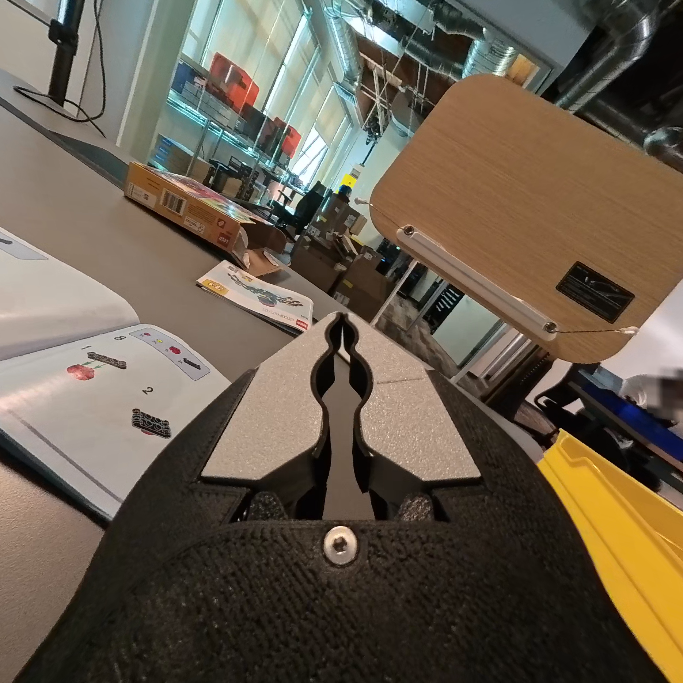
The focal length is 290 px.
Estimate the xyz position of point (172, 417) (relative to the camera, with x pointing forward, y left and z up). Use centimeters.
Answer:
(16.4, 9.3, -4.2)

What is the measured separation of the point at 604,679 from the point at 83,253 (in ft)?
1.129

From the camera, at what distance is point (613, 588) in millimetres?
156

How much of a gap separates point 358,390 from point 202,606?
74 millimetres

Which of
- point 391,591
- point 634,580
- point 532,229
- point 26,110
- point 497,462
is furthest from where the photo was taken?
point 26,110

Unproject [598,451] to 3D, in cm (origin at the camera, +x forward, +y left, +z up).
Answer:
(233.8, -205.7, -88.4)

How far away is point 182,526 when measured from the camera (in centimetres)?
5.7

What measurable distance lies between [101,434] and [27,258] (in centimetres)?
15.1

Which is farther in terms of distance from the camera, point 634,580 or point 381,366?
point 634,580

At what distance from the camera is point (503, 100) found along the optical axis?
355mm

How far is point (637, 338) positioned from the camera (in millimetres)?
4038

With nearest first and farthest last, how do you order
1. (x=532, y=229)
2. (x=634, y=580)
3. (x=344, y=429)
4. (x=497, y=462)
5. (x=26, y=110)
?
(x=497, y=462) < (x=634, y=580) < (x=344, y=429) < (x=532, y=229) < (x=26, y=110)

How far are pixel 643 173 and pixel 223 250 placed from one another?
1.708 ft

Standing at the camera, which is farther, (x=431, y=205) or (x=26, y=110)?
(x=26, y=110)

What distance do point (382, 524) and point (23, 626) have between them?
11.8 cm

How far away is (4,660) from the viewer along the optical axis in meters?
0.081

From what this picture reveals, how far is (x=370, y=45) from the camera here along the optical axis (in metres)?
4.361

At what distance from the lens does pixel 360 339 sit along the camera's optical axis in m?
0.113

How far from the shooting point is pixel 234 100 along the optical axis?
338.3 centimetres

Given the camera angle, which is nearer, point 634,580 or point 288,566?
point 288,566

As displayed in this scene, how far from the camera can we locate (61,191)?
30.8 centimetres

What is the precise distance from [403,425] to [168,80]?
391.1 cm

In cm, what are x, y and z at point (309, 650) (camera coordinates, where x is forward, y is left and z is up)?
(4.0, 0.4, -4.2)
